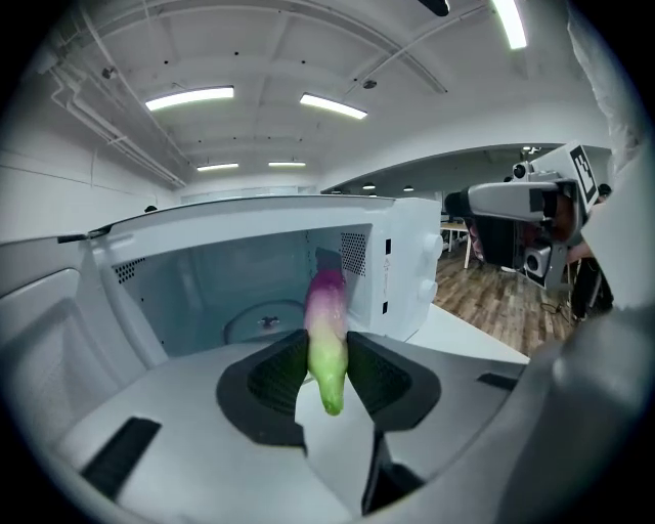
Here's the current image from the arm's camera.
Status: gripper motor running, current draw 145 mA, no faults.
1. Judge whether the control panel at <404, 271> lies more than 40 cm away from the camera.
no
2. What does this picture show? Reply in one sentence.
My gripper is holding a purple and green toy vegetable in front of an open white microwave.
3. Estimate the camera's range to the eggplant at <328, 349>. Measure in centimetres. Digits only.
10.3
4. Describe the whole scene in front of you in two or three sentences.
A white microwave stands with its door open, and a purple and green vegetable-shaped object is held between my dark gripper fingers at its opening. To the right there is a white and black robotic device, with a wood-look floor behind it. The room has a white ceiling with pipes and bright strip lights.
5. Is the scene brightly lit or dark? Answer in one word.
Bright
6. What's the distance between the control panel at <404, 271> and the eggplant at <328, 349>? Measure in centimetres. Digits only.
18.2
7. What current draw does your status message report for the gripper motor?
The gripper motor's current draw is 145 mA.
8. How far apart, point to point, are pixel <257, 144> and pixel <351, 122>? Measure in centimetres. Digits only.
304.7
